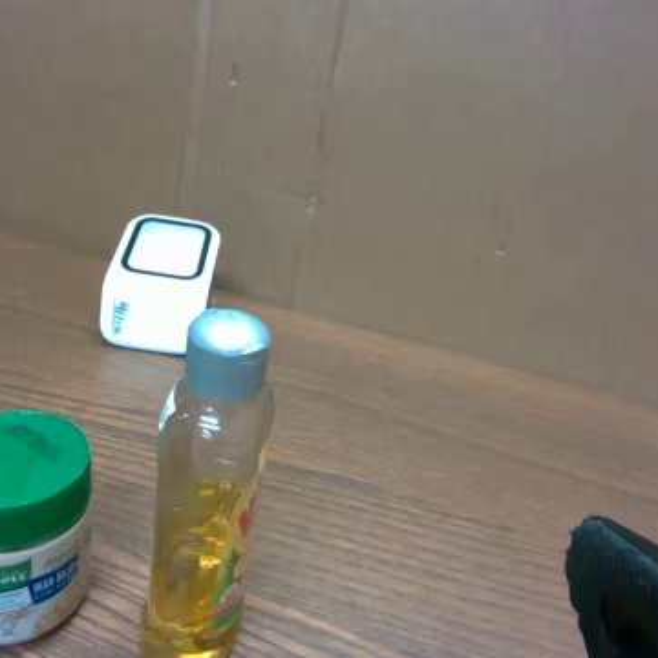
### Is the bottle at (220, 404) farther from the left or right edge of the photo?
right

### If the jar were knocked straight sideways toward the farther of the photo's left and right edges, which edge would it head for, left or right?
right

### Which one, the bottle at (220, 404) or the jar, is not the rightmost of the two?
the jar

